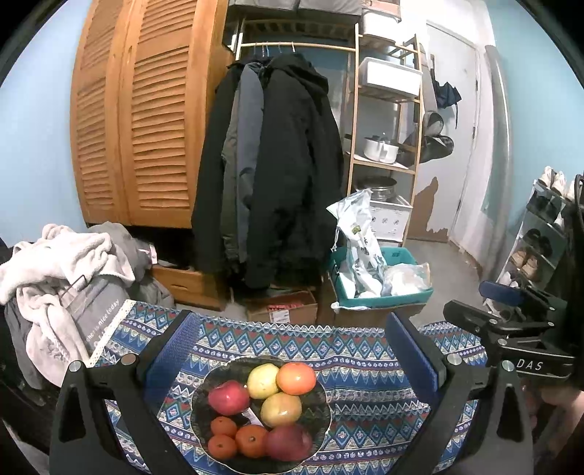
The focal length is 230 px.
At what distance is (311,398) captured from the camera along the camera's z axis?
33.3 cm

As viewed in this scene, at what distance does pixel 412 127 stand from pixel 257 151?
0.869 m

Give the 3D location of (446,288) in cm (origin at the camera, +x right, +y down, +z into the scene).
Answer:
(104.5, 27.7, 121.6)

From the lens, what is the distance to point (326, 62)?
81.0 centimetres

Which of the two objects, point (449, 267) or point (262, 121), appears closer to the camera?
point (262, 121)

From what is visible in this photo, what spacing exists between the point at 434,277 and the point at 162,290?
164.5cm

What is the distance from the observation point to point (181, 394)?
0.340 m

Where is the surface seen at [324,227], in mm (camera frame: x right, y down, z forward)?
(106, -61, 694)

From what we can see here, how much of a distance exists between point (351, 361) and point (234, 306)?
726 mm

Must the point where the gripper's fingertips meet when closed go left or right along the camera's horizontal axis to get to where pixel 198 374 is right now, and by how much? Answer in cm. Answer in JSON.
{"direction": "left", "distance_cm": 19.4}

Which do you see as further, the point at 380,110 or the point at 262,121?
the point at 380,110

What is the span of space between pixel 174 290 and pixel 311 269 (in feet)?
2.091

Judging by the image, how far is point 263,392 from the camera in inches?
13.08

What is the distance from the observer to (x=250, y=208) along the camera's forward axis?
2.073ft

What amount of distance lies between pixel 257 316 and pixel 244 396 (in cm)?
50.3

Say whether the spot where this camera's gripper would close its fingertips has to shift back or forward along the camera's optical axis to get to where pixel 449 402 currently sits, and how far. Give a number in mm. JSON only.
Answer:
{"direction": "back", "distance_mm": 86}

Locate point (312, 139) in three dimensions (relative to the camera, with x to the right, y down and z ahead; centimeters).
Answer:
(6.5, -32.2, 61.6)

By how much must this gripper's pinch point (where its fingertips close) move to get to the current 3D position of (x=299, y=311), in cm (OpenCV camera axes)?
(3.3, 22.0, 72.2)

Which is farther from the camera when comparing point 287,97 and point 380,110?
point 380,110

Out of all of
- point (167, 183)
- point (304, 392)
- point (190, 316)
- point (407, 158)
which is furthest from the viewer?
point (407, 158)

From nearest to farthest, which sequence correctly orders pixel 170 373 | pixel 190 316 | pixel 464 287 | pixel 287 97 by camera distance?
1. pixel 170 373
2. pixel 190 316
3. pixel 287 97
4. pixel 464 287

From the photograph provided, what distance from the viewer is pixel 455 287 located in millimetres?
1216

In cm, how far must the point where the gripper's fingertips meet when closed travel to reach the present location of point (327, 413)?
29.7

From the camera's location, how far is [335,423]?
293 mm

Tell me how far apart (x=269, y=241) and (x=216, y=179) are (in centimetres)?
24.1

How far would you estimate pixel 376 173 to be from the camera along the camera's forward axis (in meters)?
1.058

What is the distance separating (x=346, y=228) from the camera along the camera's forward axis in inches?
25.10
